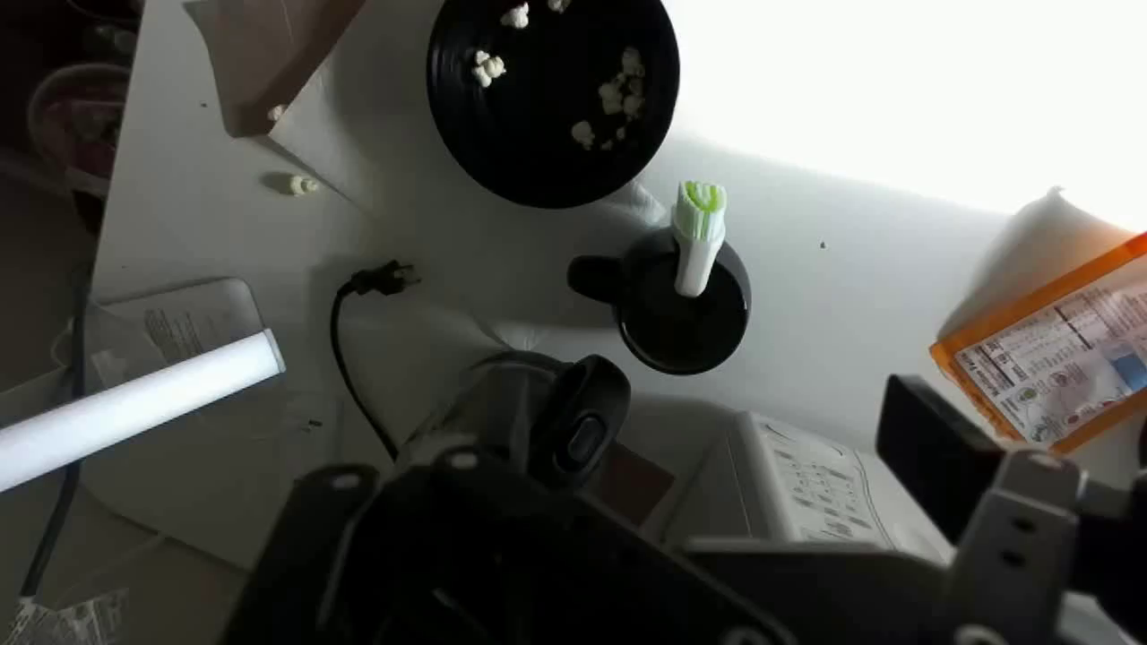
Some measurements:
open gripper how much for the handle at (595, 270)? [cm] Answer in JSON. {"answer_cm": 4.0}
Quick one: depth of the handle at (595, 270)? [cm] Answer in JSON. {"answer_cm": 48.3}
